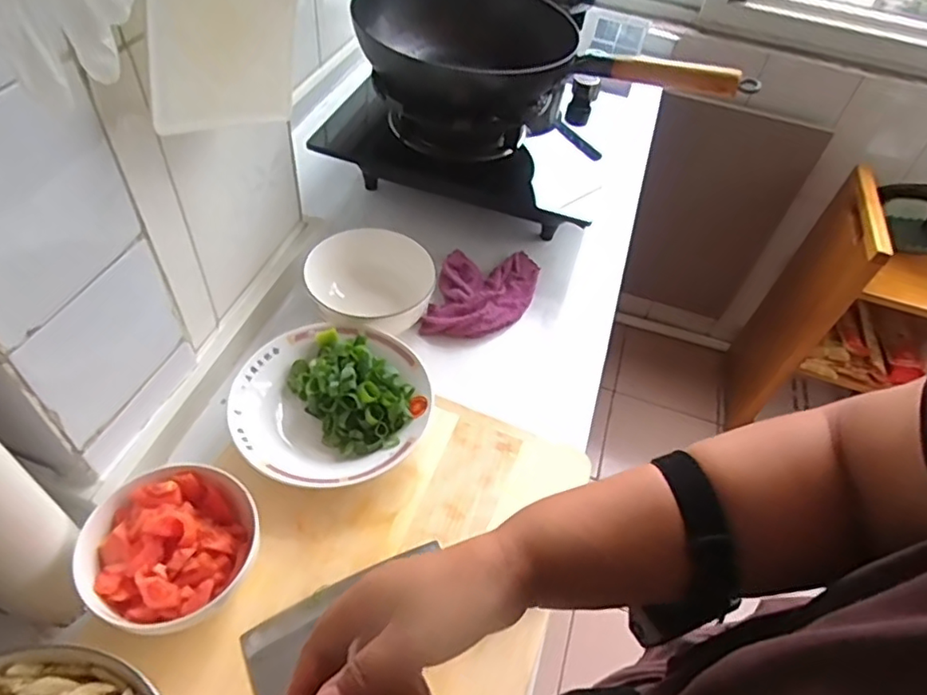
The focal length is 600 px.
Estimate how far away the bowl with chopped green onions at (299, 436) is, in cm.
60.8
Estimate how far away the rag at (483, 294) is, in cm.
79.9
